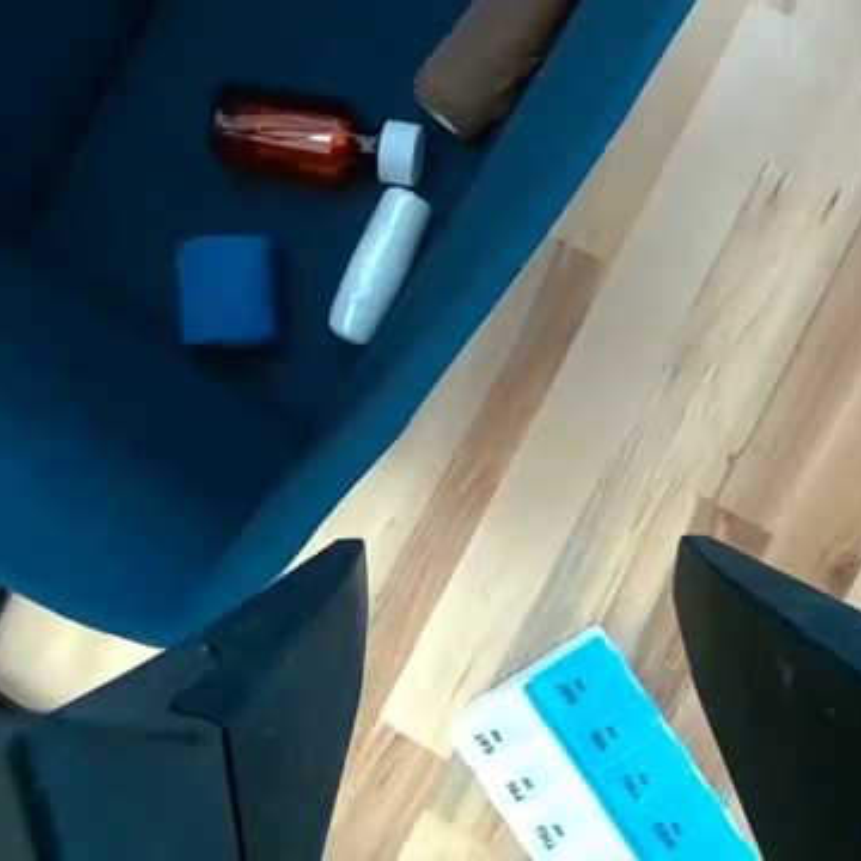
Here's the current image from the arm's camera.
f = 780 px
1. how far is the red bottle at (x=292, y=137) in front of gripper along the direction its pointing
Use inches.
12.7 in more.
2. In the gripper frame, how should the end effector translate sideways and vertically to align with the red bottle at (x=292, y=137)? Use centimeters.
The sideways and vertical offset from the gripper's axis to the red bottle at (x=292, y=137) is 9.5 cm left and 6.5 cm up.
